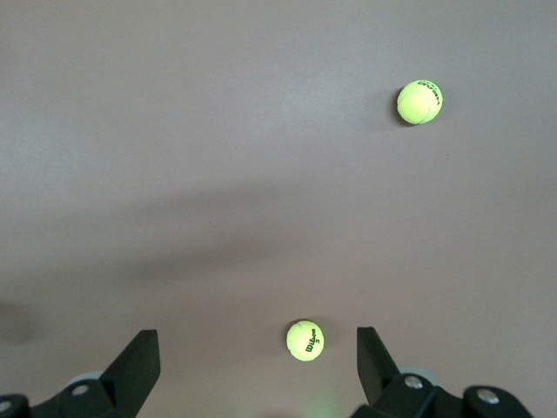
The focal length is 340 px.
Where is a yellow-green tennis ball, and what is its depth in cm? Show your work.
Position in the image: (420, 99)
Opposite edges: (397, 102), (442, 102)
Size in pixels = 442 - 397 = 45 px
Actual size ≈ 6.7 cm
Depth = focal length × actual size / size in pixels = 340 × 6.7 / 45 = 50.6 cm
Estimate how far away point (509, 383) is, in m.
0.68
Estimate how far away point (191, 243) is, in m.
0.60
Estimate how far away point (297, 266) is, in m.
0.62
